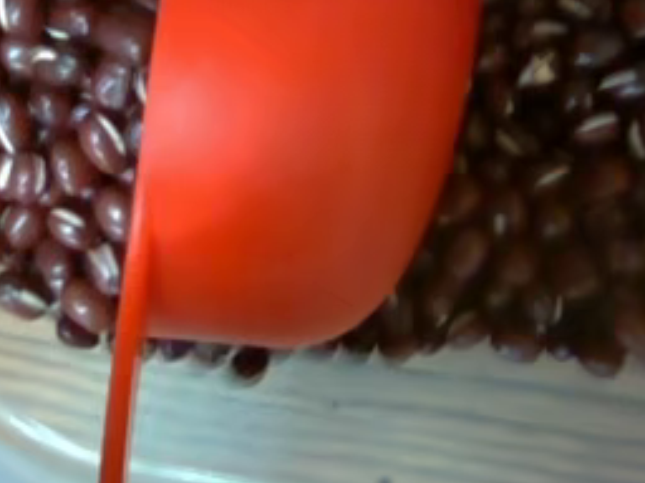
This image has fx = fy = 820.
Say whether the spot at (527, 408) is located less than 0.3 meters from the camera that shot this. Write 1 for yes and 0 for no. 1
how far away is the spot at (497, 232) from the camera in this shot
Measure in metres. Its depth is about 0.123 meters.
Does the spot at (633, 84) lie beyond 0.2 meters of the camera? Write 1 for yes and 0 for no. 0
